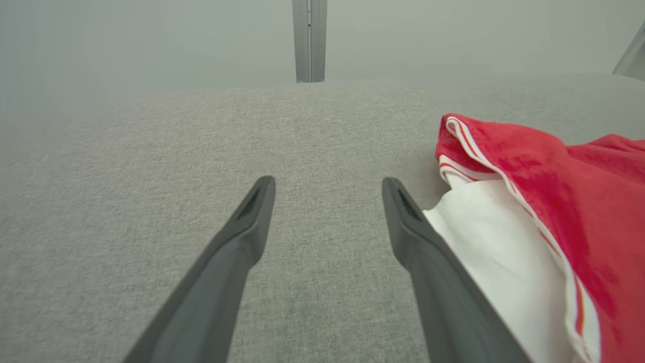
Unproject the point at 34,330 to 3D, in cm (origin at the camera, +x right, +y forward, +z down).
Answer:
(-14.7, 12.8, 7.7)

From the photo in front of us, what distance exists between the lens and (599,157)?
0.182 meters

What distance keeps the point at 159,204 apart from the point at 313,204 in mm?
110

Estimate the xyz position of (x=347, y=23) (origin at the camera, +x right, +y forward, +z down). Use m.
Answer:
(0.058, 0.592, -0.360)

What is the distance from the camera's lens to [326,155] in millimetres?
228

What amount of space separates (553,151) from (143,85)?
755 mm

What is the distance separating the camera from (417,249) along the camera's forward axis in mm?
78

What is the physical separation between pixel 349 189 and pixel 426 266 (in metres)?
0.129

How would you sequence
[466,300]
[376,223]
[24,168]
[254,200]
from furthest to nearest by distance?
1. [24,168]
2. [376,223]
3. [254,200]
4. [466,300]

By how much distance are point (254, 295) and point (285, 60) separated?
0.598 metres

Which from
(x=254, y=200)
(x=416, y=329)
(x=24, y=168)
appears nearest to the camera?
(x=254, y=200)

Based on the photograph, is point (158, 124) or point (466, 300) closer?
point (466, 300)

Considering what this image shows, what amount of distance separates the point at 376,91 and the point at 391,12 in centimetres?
38.4

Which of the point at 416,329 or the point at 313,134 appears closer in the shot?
the point at 416,329

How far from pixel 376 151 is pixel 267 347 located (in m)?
0.166

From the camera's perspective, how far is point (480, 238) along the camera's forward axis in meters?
0.159

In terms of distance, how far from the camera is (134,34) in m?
0.537

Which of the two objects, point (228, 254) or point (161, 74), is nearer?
point (228, 254)

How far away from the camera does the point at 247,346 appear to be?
0.129 metres

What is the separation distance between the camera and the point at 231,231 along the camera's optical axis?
0.253ft

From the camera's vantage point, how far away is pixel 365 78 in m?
0.681

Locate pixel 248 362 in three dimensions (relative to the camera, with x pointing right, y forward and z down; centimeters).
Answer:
(-3.4, 12.4, 8.4)

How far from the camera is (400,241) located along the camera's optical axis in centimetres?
8.5
